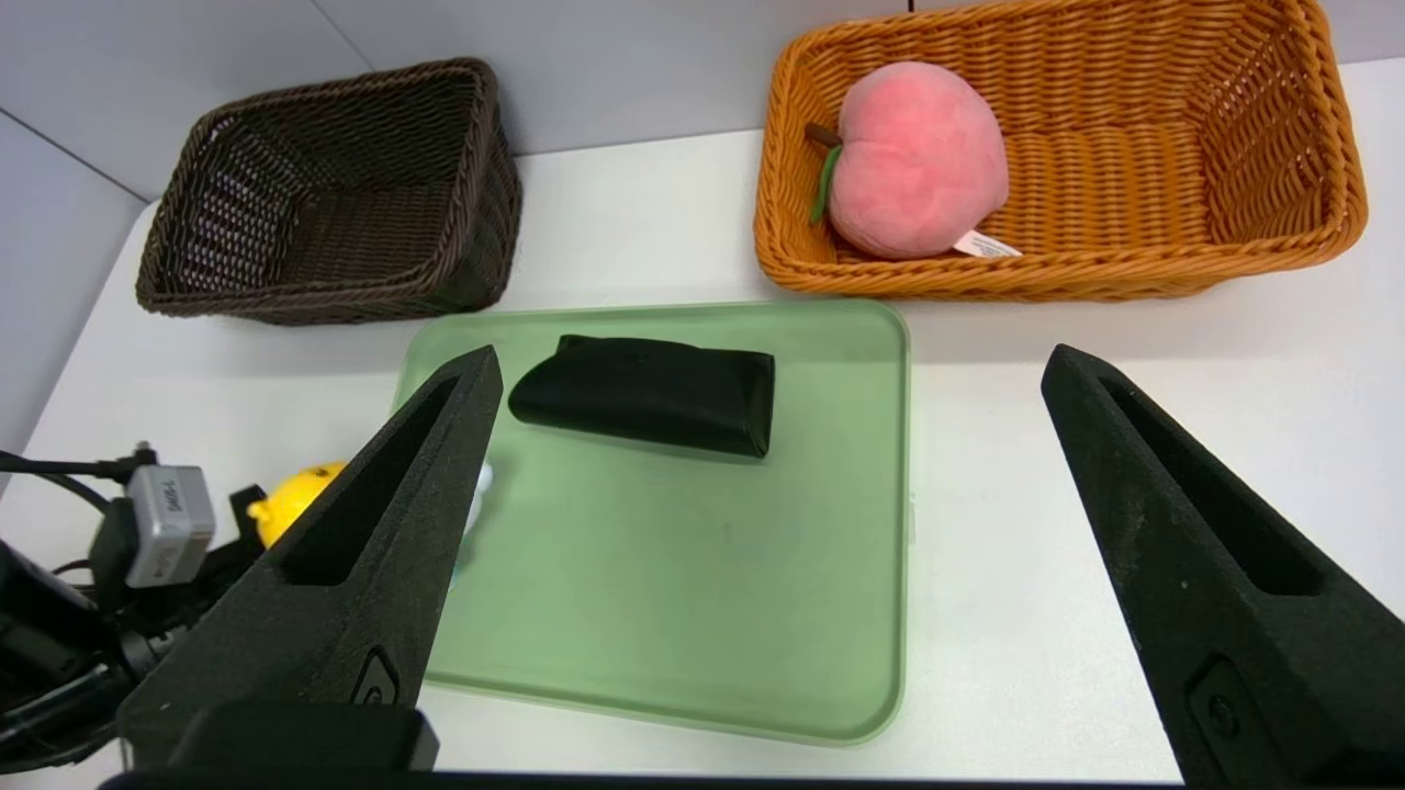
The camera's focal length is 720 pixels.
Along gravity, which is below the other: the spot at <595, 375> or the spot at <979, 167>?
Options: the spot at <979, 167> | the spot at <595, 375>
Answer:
the spot at <595, 375>
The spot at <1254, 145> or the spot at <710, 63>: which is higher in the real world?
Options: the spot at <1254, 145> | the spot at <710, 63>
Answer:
the spot at <710, 63>
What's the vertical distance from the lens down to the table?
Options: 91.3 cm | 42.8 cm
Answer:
42.8 cm
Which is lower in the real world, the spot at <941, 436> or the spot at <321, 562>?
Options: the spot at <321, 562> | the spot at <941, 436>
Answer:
the spot at <941, 436>
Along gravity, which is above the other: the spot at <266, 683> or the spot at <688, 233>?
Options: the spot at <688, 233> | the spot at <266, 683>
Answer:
the spot at <266, 683>
